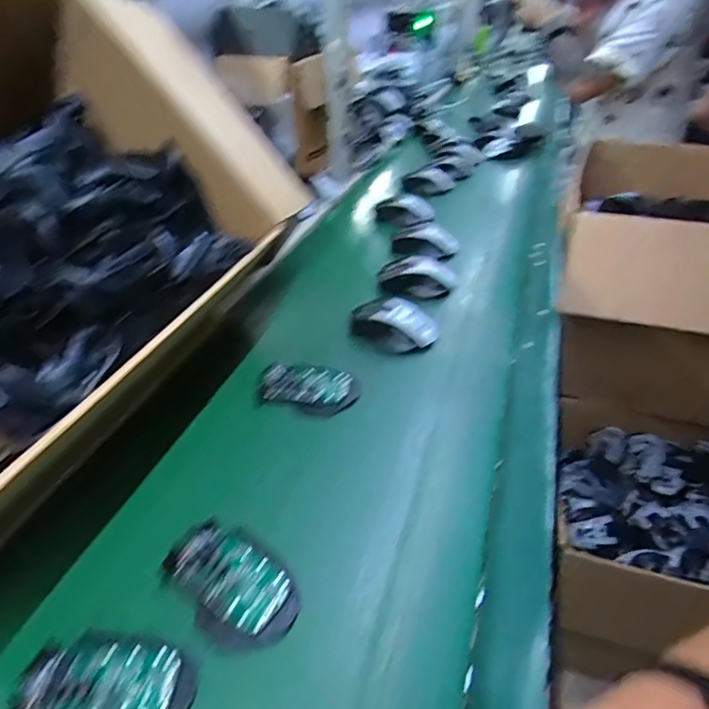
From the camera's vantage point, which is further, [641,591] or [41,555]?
[641,591]

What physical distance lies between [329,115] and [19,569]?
0.98 m

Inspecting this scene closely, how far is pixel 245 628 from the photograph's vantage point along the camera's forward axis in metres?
0.37

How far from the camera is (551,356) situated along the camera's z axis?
2.085 ft

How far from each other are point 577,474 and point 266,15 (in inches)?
44.05

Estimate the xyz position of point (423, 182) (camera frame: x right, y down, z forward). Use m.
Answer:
(0.153, -0.383, 1.103)

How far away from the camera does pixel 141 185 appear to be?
598mm

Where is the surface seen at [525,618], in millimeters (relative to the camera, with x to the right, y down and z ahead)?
(129, 198, 375)

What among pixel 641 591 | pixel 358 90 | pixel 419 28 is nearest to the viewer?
pixel 641 591

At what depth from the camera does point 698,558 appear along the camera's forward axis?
841 mm

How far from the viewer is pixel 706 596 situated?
28.33 inches

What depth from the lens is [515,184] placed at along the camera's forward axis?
52.61 inches

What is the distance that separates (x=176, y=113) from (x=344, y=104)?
22.44 inches

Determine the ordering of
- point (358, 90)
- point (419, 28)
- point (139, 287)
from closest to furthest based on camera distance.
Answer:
point (139, 287)
point (358, 90)
point (419, 28)

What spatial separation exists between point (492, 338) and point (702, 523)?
1.914 ft

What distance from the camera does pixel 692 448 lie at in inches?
40.49

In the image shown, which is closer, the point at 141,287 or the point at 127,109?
the point at 141,287

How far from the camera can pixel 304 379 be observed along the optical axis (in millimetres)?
587

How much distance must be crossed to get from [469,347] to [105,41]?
56.5cm

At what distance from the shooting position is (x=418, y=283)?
2.395 feet

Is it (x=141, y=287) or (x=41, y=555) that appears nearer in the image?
(x=141, y=287)

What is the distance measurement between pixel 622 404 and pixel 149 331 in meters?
0.93

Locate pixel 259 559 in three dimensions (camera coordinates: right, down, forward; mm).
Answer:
(-78, 168, 409)
